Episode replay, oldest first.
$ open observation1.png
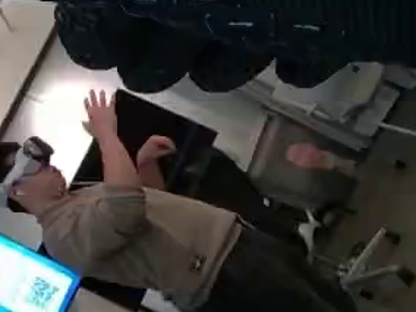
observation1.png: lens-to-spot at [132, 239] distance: 1.4 metres
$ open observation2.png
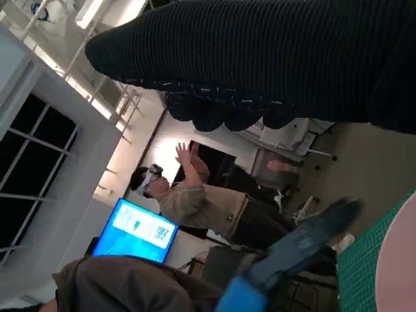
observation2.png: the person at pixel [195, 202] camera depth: 1.2 metres
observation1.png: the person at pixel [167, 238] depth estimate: 1.4 metres
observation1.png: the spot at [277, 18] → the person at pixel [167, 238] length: 1.3 metres
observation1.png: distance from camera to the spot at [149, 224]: 1.4 metres
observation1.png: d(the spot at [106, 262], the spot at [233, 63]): 1.3 metres
